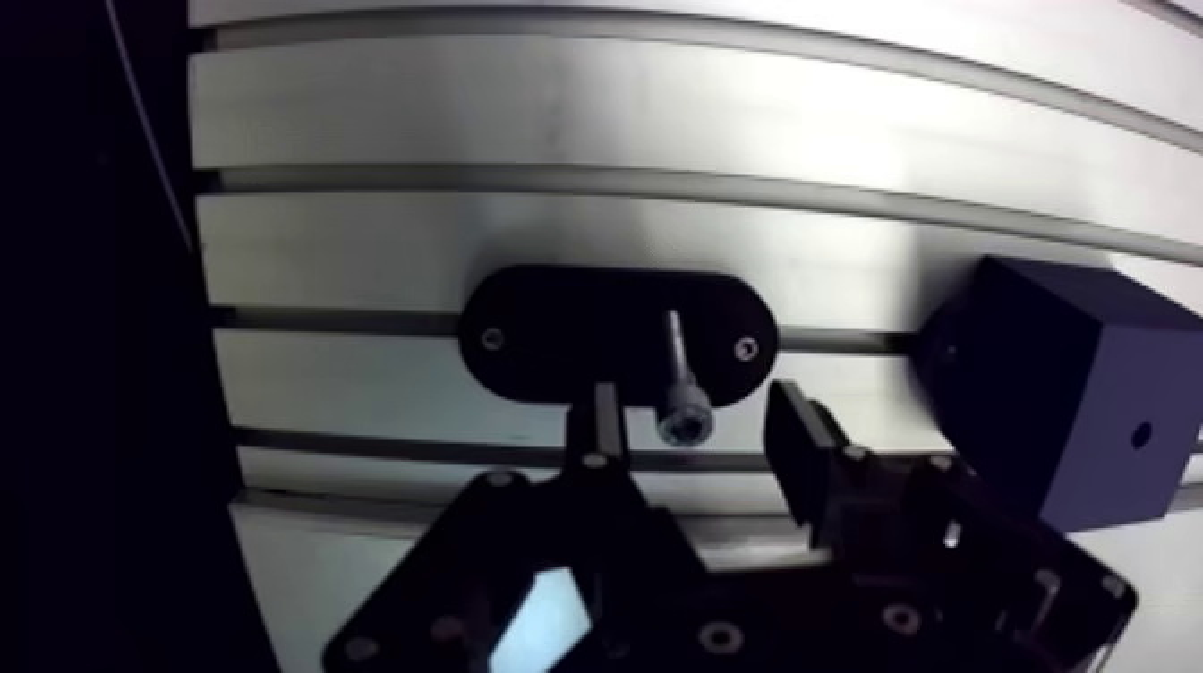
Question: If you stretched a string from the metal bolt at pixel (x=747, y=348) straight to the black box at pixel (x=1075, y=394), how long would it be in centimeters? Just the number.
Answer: 10.8

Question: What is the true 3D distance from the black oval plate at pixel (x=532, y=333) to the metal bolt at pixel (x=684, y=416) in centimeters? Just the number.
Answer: 6.0

